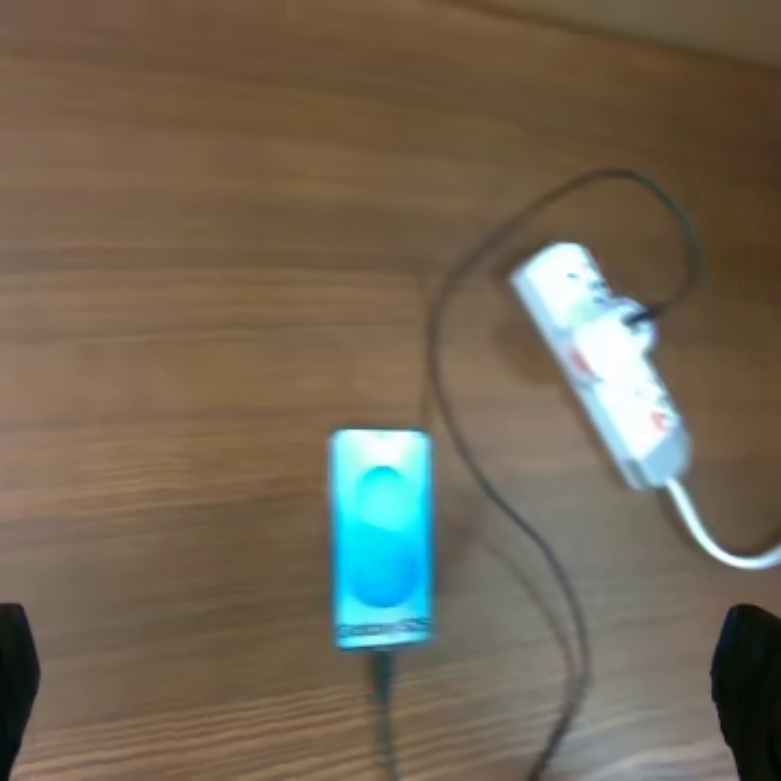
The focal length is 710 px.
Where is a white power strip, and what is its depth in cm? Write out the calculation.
Location: (582, 315)
Endpoints: (549, 248), (680, 473)
Apparent size = √((680 − 549)² + (473 − 248)²) = 260 px
Real size ≈ 20.8 cm
Distance from the camera = focal length × real size / apparent size = 710 × 20.8 / 260 = 56.8 cm
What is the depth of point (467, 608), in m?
0.50
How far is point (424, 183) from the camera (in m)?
0.54
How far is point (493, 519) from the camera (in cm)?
51.9
